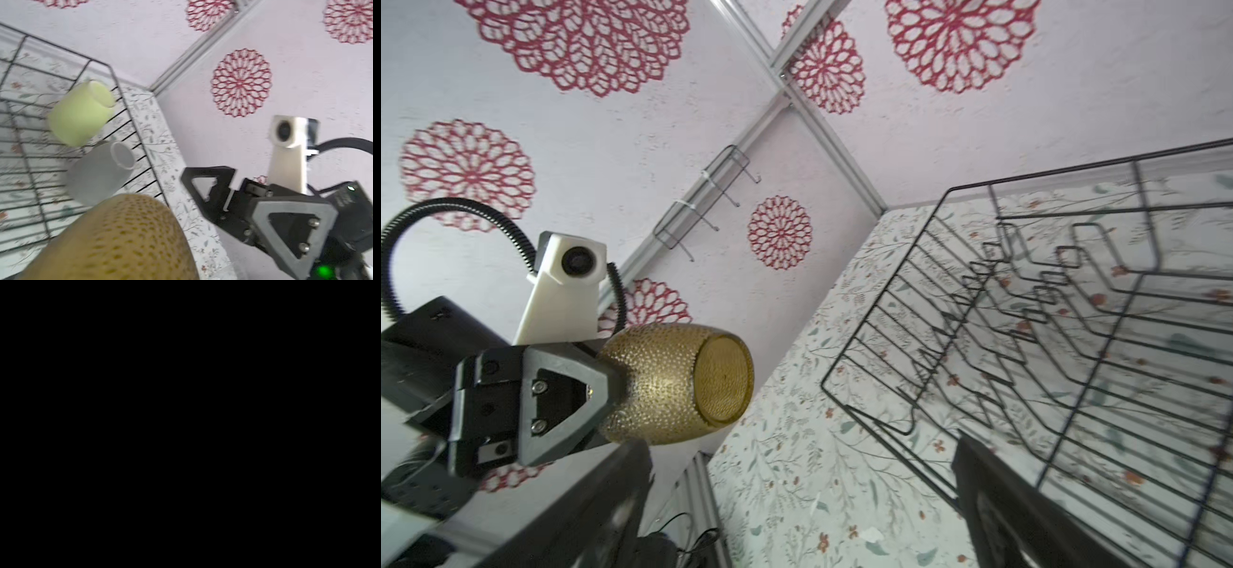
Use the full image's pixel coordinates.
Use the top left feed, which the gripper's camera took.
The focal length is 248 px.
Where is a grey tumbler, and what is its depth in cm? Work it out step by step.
Position in the image: (98, 176)
Opposite edges: (70, 195), (131, 150)
Apparent size = √((131 − 70)² + (195 − 150)²) = 76 px
Physical size ≈ 12.2 cm
Distance = focal length × physical size / apparent size = 248 × 12.2 / 76 = 39.8 cm
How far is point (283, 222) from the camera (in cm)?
21.8
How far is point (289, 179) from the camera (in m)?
0.271
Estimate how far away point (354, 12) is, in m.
0.660
